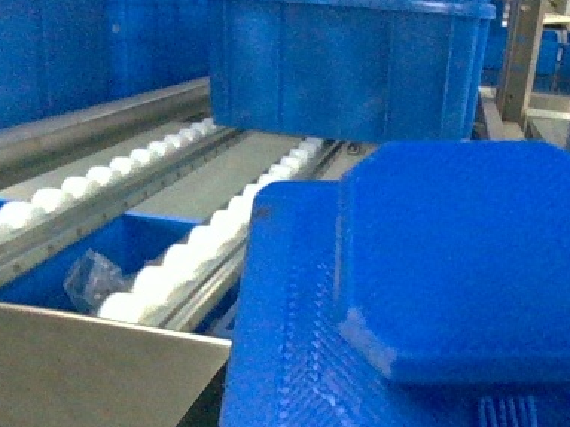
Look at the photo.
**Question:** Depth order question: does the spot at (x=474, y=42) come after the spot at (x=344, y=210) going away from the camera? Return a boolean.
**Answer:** true

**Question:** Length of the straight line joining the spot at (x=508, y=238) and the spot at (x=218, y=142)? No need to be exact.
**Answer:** about 72 centimetres

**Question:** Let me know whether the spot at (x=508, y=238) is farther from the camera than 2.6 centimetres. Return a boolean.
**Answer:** true

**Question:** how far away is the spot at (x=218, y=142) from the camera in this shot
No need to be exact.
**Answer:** about 77 centimetres

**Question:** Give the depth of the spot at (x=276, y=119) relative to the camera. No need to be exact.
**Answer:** about 76 centimetres

